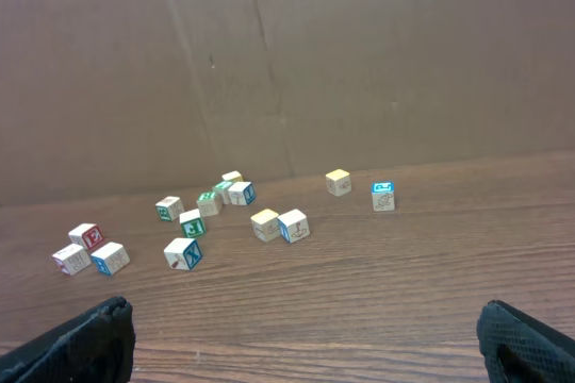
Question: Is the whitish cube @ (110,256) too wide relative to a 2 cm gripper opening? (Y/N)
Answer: Y

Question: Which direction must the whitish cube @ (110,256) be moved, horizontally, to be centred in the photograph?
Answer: right

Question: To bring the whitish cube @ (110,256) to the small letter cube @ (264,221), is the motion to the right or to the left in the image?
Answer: right

